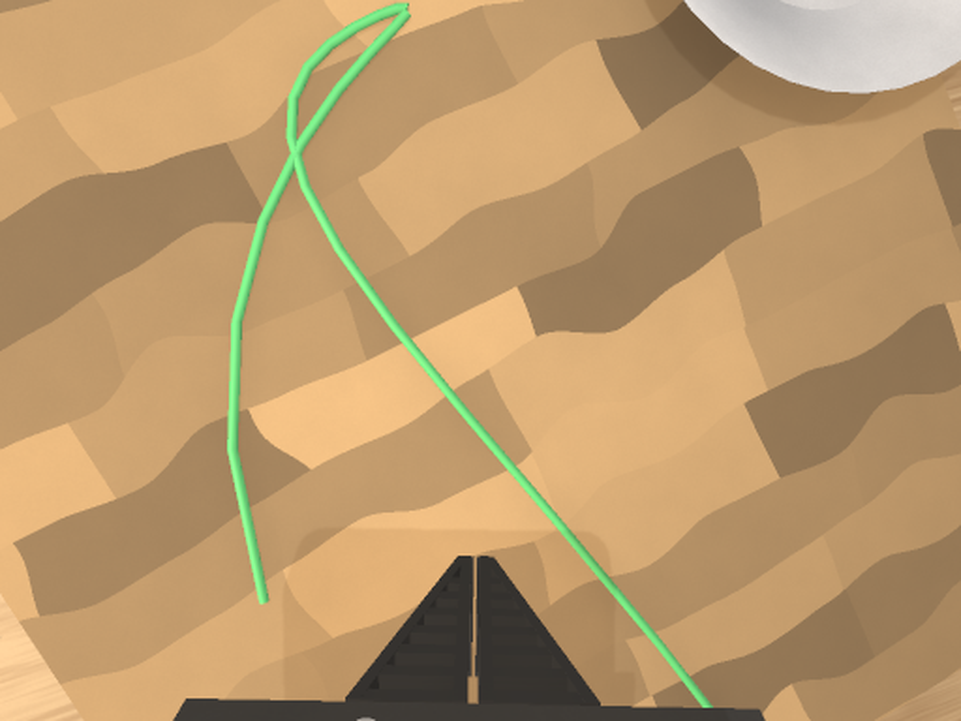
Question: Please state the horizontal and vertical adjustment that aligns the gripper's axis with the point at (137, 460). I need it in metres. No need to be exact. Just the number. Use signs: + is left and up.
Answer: 0.11, 0.01

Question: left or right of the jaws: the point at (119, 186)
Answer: left

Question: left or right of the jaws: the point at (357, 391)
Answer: left

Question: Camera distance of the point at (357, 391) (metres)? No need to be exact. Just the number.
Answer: 0.21

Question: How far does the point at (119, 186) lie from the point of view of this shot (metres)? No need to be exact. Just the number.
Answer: 0.20

